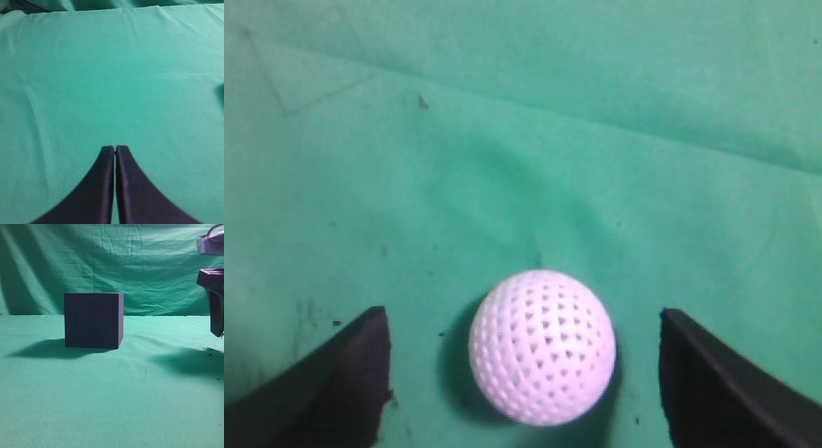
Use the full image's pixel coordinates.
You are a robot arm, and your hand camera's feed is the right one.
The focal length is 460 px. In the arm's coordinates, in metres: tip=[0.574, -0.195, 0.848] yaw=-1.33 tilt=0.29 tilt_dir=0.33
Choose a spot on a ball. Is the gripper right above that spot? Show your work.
Ball: pixel (542, 348)
Where the gripper would land: (520, 303)
Offset right in the picture ≈ 0.005 m
Offset up in the picture ≈ -0.008 m
Picture right, in the arm's axes = (cos(yaw), sin(yaw)) = (cos(-1.33), sin(-1.33)) = (0.238, -0.971)
Picture up, in the arm's axes = (-sin(yaw), cos(yaw)) = (0.971, 0.238)
Move = offset right × picture right + offset up × picture up = 0.005 × (0.238, -0.971) + (-0.008) × (0.971, 0.238) = (-0.007, -0.007) m
Goal = tip + move = (0.574, -0.195) + (-0.007, -0.007) = (0.567, -0.202) m
Distance to move = √((-0.007)² + (-0.007)²) = 0.010 m
Lined up (within 0.02 m)? 0.010 < 0.02, so yes
